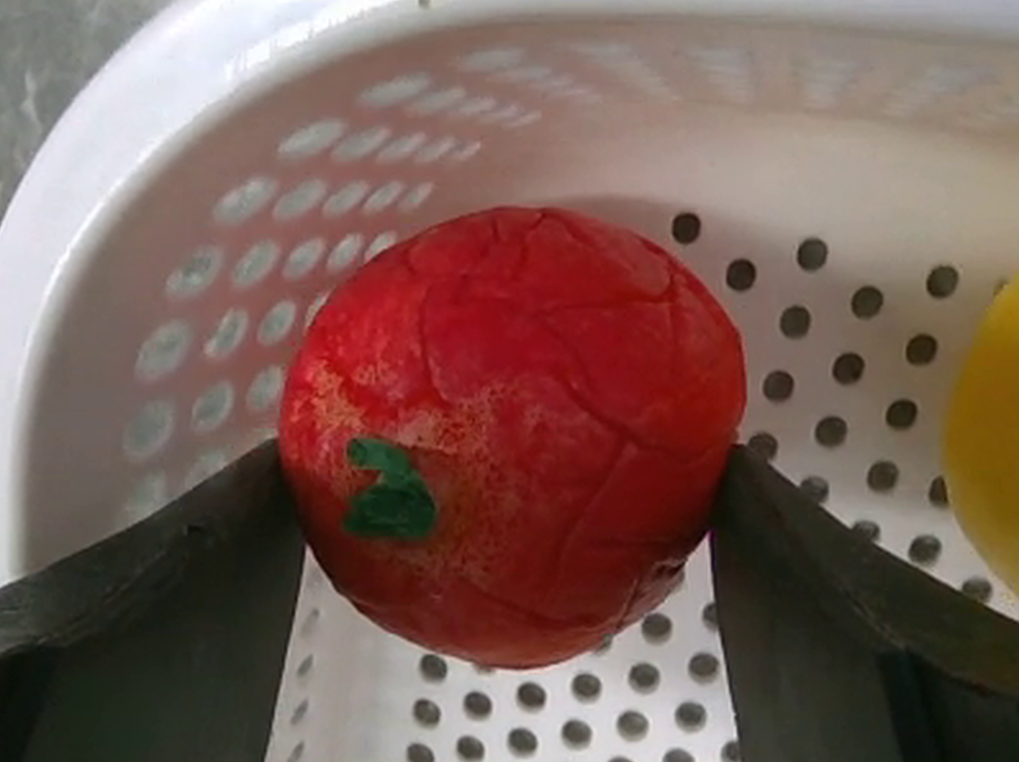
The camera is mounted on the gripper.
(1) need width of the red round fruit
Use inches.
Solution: 2.2
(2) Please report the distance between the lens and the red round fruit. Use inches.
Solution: 4.7
